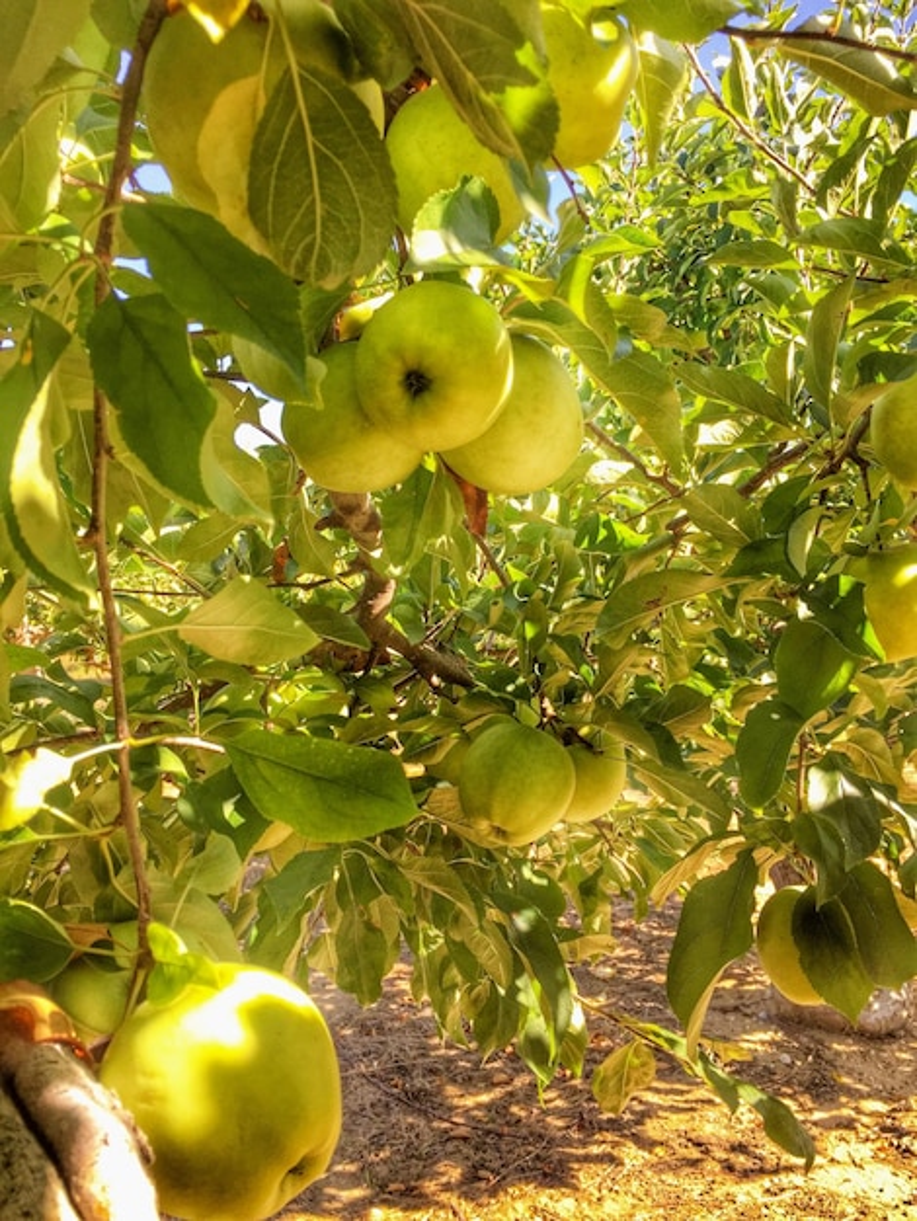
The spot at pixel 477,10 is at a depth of 43.8 cm.
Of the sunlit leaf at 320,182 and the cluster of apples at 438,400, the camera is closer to the sunlit leaf.
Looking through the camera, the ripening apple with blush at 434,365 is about 54.0 cm away.
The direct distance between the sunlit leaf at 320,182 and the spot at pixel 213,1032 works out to 31.7 cm.
